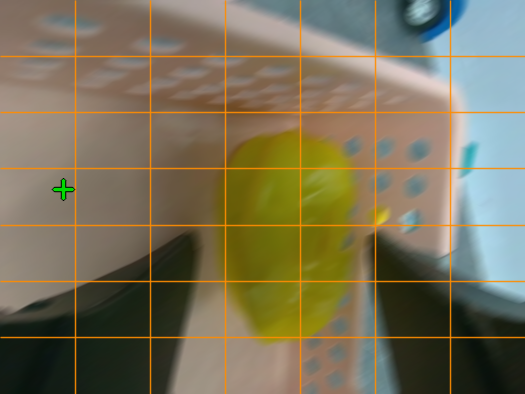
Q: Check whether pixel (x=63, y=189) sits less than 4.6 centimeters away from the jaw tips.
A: No
